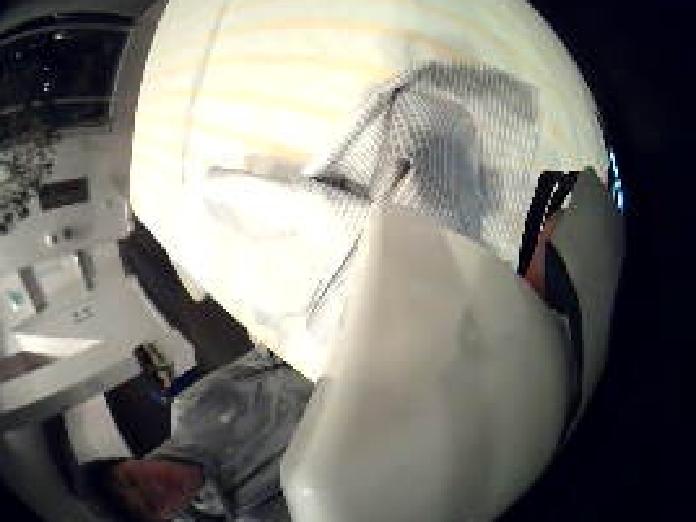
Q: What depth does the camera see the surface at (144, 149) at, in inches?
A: It's about 12 inches away.
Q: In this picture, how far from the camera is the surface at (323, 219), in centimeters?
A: Roughly 17 centimeters from the viewpoint.
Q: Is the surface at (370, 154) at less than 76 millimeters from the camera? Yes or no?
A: No
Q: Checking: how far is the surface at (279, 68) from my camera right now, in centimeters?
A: It's 18 centimeters away.
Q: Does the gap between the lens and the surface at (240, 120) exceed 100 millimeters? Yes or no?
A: Yes
